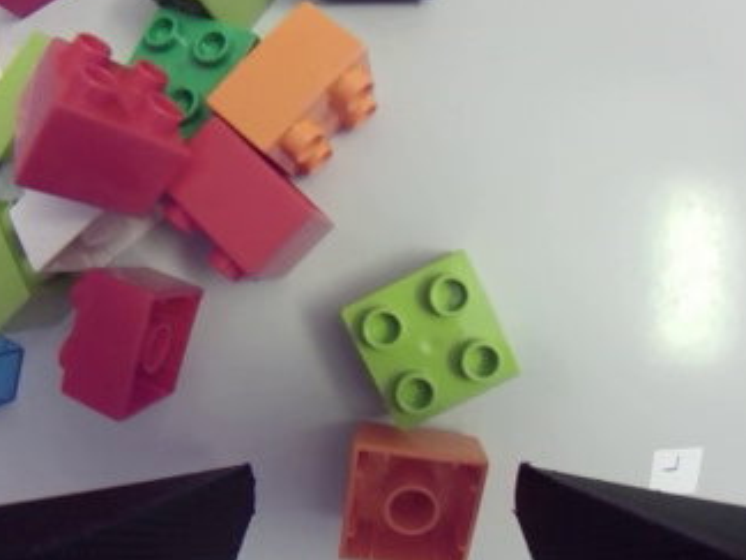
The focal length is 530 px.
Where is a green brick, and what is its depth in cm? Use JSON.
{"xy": [424, 326], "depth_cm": 11.6}
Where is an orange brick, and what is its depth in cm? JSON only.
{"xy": [298, 93], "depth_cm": 9.8}
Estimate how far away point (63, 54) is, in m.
0.08
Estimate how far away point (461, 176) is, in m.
0.13
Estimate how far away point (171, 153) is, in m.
0.09
